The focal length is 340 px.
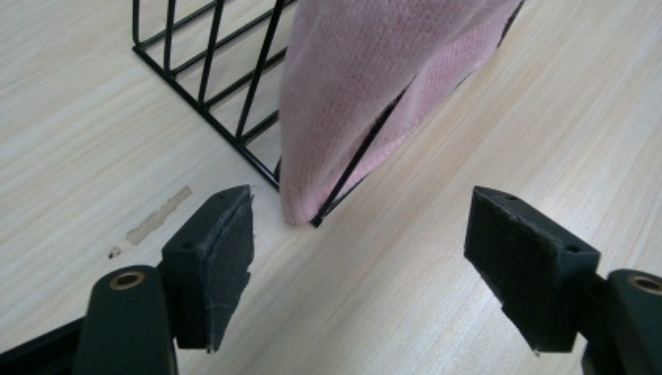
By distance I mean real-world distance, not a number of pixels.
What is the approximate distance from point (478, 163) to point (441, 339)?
0.105 metres

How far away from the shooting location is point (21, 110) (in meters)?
0.193

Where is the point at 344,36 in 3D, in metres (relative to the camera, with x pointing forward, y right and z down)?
(0.084, 0.003, -0.038)

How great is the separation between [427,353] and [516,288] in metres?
0.101

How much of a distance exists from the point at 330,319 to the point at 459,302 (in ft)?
0.224

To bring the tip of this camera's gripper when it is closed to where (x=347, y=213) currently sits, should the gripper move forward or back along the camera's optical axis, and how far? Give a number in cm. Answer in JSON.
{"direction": "forward", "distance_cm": 7.4}

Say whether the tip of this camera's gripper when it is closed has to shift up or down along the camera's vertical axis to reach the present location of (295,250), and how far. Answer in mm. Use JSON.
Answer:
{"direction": "down", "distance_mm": 26}

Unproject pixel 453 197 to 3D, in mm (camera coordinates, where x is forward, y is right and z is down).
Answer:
(198, 71, 6)

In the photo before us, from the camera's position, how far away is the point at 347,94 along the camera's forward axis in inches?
3.76

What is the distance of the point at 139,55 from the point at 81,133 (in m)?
0.060

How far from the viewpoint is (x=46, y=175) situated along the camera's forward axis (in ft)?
0.589

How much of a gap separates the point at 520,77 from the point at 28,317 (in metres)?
0.316

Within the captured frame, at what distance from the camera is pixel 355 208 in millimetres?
189

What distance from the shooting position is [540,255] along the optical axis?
73 millimetres

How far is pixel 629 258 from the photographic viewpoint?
0.635ft

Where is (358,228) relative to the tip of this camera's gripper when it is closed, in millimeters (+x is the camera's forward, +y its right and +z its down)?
(72, 5, 15)

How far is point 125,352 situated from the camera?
5.0cm

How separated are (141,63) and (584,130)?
292 mm

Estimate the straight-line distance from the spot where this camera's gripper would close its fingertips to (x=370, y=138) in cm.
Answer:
3.9

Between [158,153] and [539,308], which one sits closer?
[539,308]

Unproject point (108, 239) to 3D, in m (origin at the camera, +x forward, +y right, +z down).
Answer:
(0.170, -0.113, 0.026)

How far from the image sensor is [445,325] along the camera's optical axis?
17.1 centimetres

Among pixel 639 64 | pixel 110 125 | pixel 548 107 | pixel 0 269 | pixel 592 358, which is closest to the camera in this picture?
pixel 592 358

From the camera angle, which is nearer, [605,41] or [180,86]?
[180,86]

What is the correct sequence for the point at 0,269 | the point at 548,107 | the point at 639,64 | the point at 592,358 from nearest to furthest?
the point at 592,358, the point at 0,269, the point at 548,107, the point at 639,64

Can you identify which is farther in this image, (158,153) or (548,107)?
(548,107)

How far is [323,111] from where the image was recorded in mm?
105
